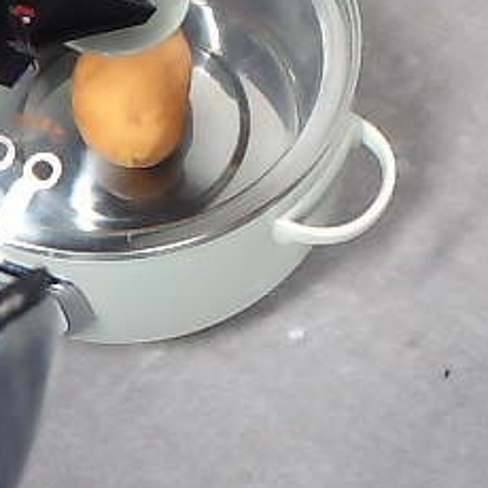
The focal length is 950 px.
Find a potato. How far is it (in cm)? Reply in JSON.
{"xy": [130, 98], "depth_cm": 49.1}
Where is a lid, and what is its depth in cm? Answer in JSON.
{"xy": [3, 172], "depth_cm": 46.5}
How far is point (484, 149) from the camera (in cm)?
60.9
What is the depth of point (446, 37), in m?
0.652
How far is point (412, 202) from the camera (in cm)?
58.7
